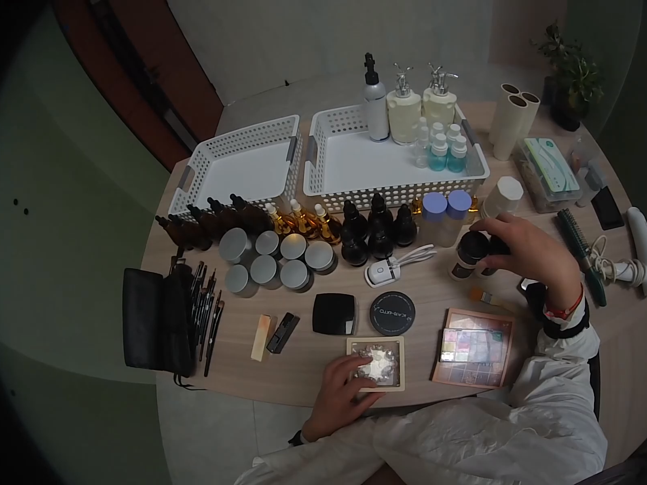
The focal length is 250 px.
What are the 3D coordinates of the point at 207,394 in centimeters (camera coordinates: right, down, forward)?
(-65.1, 81.9, 106.2)

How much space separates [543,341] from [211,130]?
8.628 feet

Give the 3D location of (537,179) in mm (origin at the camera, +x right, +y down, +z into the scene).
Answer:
(413, -120, 339)

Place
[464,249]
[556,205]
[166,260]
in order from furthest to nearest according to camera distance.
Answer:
[166,260] → [556,205] → [464,249]

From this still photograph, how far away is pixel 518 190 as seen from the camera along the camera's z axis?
310mm

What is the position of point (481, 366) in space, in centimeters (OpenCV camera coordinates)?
(23.6, 19.7, 29.2)

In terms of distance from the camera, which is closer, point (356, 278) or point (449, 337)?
point (449, 337)

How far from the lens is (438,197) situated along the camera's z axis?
0.305 meters

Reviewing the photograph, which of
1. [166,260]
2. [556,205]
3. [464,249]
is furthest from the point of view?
[166,260]

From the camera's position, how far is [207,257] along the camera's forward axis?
21.37 inches

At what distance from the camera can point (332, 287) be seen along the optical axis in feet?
1.408

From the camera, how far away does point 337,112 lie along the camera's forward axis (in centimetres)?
52.9

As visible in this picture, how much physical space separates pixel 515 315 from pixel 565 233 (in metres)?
0.211

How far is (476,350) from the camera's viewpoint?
0.987ft

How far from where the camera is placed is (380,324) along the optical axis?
358 millimetres

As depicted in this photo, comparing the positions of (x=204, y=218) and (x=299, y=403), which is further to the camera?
(x=204, y=218)

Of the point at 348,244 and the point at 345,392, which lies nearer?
the point at 345,392

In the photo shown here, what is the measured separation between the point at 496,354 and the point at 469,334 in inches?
2.38

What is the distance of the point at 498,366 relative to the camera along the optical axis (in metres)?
0.282

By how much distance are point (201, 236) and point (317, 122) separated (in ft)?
1.201

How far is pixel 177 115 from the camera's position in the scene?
5.396 ft

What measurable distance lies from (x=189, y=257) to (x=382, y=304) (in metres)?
0.468

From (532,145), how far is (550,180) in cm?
9.7
